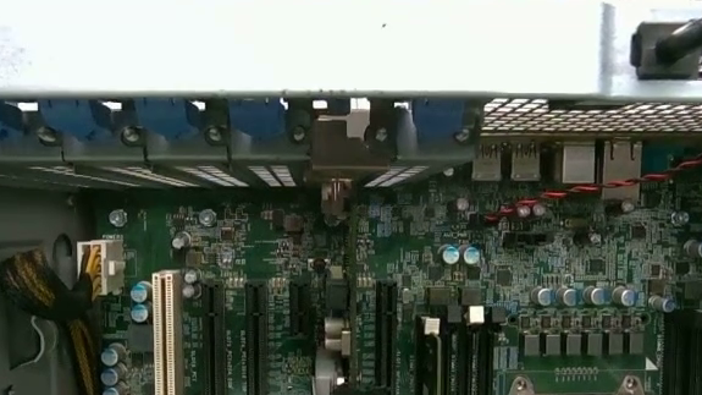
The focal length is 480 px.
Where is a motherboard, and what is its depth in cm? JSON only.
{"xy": [512, 330], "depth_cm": 23.3}
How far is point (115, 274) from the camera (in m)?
0.213
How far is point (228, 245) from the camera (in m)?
0.228
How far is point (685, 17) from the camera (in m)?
0.080
